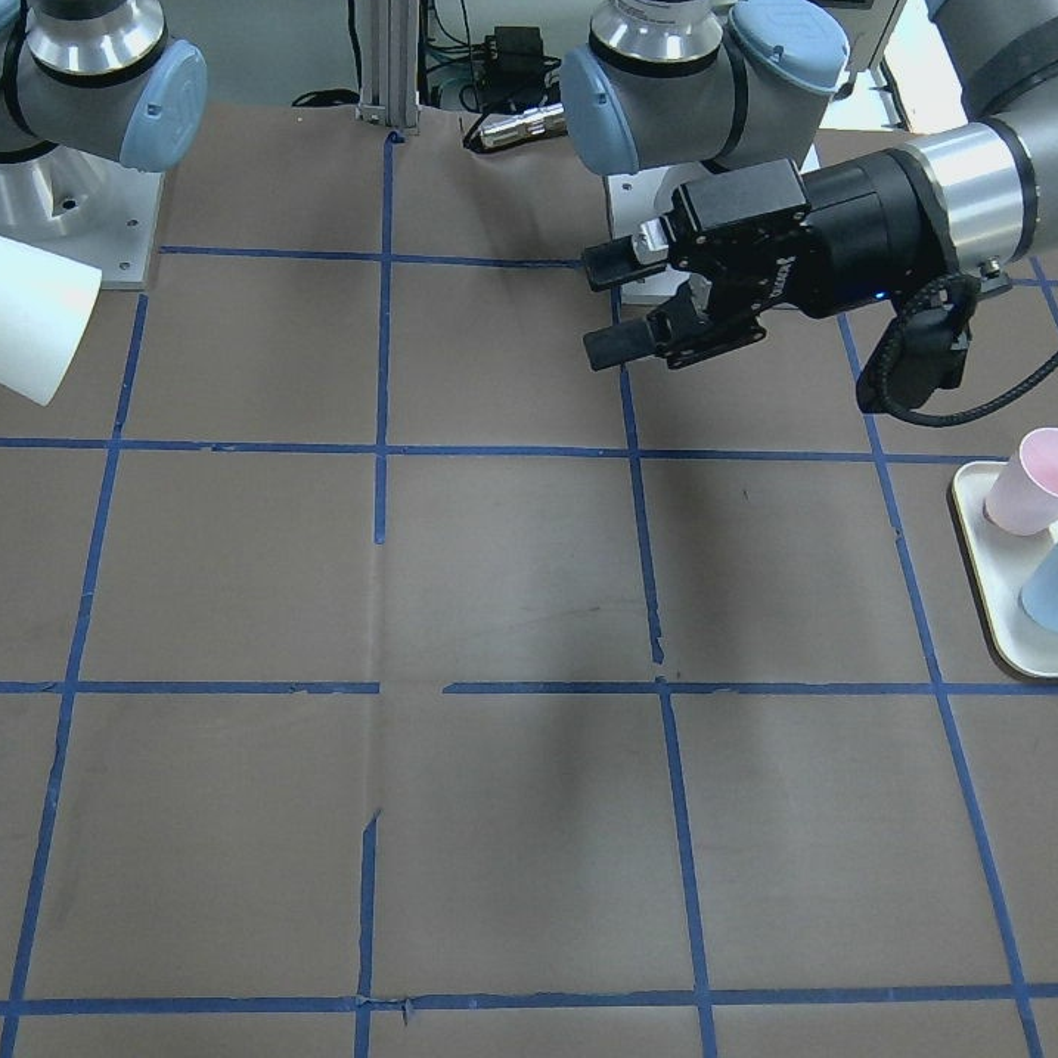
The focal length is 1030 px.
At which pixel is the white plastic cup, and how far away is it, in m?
(19, 315), 0.511 m
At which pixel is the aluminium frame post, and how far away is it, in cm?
(390, 96), 116.2 cm
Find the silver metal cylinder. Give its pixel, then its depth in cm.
(536, 123), 117.6 cm
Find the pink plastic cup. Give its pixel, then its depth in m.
(1049, 472), 0.939 m
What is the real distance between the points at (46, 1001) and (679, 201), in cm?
67.0
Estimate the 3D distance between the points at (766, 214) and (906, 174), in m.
0.09
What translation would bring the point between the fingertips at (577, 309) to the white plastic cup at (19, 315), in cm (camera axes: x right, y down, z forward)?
-28.1, 0.9, -3.0
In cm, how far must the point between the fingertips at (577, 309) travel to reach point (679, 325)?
6.5
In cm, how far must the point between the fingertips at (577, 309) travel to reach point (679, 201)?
8.8
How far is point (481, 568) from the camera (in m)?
0.91
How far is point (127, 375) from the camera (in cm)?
99.7
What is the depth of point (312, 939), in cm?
74.8
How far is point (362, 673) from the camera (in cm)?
85.8
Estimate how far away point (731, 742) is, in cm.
84.0
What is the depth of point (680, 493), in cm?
95.9
